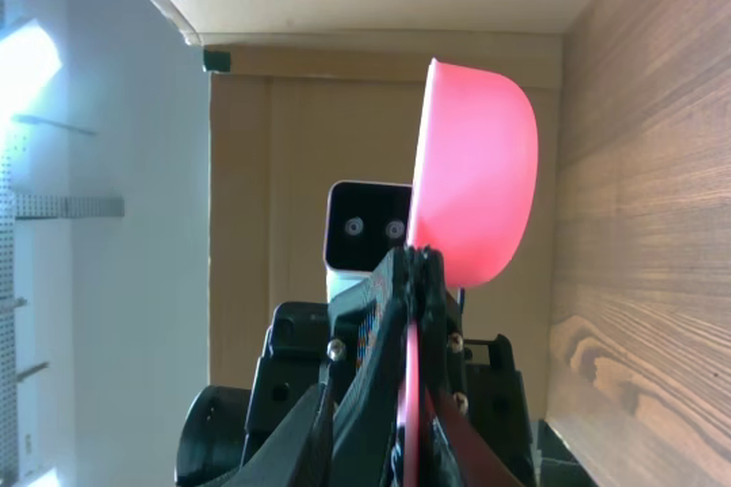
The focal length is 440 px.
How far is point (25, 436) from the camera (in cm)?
197.9
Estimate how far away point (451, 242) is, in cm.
11.6
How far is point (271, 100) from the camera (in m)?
0.895
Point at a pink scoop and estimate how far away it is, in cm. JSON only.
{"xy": [477, 163], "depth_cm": 11.2}
